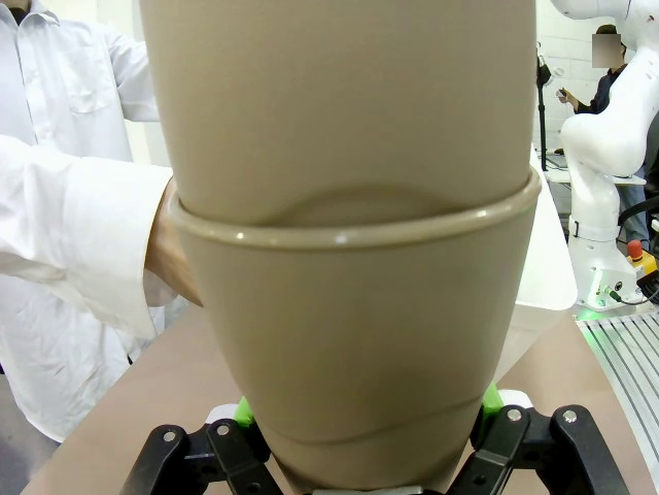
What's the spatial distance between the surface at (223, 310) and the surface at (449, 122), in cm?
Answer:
5.5 cm
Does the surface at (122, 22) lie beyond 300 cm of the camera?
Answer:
no
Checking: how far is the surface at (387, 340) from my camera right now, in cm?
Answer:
6.7 cm
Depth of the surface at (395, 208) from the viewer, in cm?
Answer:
5.9 cm
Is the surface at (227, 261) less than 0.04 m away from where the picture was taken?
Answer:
no
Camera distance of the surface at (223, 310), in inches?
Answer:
2.9 in
